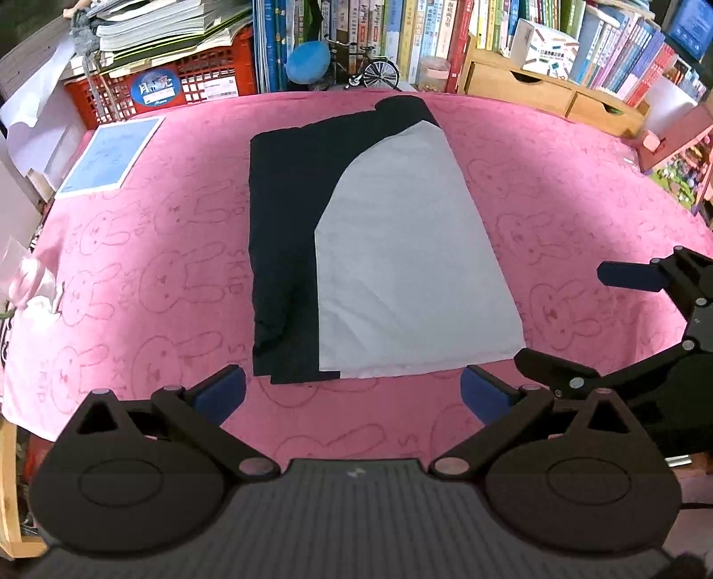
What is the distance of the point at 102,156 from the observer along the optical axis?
411mm

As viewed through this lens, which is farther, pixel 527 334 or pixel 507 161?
pixel 507 161

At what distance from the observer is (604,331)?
0.290 meters

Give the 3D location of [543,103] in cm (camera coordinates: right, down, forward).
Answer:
(36.0, -36.5, 49.2)

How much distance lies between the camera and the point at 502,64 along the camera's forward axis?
44.5 centimetres

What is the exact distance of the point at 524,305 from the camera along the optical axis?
0.302m

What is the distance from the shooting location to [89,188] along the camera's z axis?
1.228 feet

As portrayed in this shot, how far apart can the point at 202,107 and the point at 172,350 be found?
420 mm

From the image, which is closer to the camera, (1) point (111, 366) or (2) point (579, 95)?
(1) point (111, 366)

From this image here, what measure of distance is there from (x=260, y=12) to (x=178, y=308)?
43.2 cm

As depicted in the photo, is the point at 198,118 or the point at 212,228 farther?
the point at 198,118

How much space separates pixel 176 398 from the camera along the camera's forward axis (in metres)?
0.086

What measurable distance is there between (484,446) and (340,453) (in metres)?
0.185

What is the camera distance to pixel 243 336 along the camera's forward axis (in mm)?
278

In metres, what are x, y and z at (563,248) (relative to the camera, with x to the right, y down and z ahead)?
(0.246, -0.055, 0.341)

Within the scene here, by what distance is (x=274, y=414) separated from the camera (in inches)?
9.44

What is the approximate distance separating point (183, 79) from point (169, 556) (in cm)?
60.2

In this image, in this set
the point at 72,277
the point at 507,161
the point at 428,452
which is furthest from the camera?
the point at 507,161

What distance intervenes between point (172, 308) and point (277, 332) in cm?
12.2

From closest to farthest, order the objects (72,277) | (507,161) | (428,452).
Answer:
(428,452), (72,277), (507,161)

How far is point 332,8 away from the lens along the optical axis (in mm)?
379

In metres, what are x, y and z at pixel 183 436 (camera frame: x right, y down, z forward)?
(-0.043, 0.035, 0.071)

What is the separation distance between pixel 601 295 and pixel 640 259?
0.439ft
